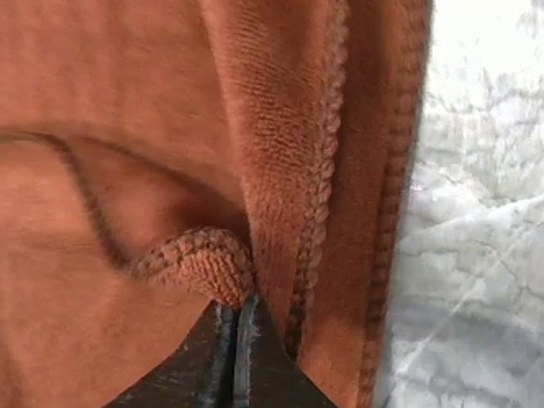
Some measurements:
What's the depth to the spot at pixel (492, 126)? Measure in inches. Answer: 5.7 inches.
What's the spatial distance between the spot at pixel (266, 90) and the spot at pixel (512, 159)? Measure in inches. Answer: Around 2.3 inches.
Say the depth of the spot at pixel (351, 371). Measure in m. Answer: Depth: 0.169 metres.
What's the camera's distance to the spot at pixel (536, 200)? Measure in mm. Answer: Approximately 143 millimetres.
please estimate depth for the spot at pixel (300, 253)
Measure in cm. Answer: Roughly 16.0 centimetres.
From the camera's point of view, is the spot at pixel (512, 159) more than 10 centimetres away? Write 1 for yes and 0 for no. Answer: 1
